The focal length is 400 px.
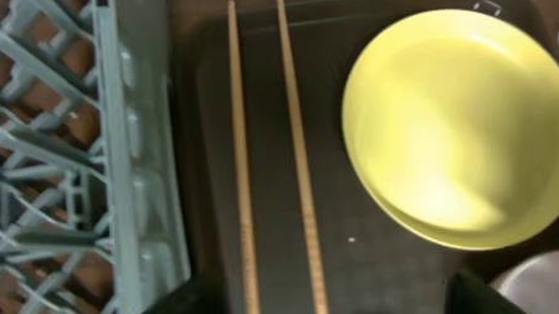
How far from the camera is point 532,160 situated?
28.7 centimetres

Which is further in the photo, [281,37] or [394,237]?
[281,37]

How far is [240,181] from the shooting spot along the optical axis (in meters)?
0.29

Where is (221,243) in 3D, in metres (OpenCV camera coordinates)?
(-0.038, 0.059, 0.283)

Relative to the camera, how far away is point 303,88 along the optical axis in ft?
1.01

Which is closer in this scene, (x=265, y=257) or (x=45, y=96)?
(x=265, y=257)

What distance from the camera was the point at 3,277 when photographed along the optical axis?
277 millimetres

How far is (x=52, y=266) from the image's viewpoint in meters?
0.27

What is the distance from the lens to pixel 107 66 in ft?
0.69

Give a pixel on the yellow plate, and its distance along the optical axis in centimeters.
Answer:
[462,125], 29.7 centimeters

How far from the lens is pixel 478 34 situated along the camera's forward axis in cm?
30.5

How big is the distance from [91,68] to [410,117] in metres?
0.24

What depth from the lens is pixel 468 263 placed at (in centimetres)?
27.6

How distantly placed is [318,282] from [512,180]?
6.44 inches

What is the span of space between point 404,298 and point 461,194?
0.283 feet

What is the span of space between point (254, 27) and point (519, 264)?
10.67 inches

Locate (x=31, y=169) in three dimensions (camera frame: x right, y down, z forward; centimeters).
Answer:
(-16.0, 0.8, 28.3)

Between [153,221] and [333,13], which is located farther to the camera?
[333,13]
